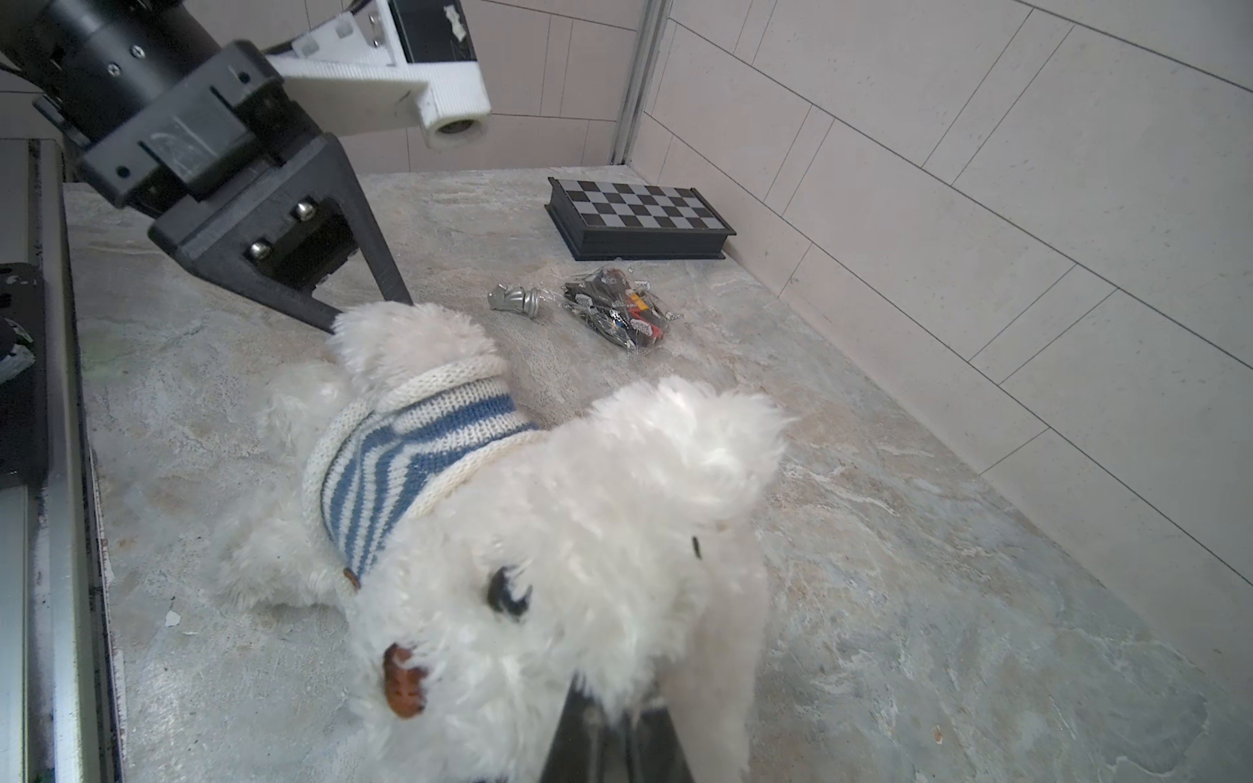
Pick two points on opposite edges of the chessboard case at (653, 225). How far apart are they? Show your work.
True size ≈ 26.0 cm
Opposite edges: (552, 218), (735, 232)
Size in pixels = √((735 − 552)² + (232 − 218)²) = 184 px
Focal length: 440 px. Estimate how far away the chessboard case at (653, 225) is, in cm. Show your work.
Distance = focal length × true size ÷ size in pixels = 440 × 26.0 ÷ 184 = 62.2 cm
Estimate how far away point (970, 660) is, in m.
0.356
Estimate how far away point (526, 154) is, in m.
0.738
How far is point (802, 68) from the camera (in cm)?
55.5
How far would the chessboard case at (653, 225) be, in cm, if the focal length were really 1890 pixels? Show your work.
Distance = focal length × true size ÷ size in pixels = 1890 × 26.0 ÷ 184 = 267.1 cm
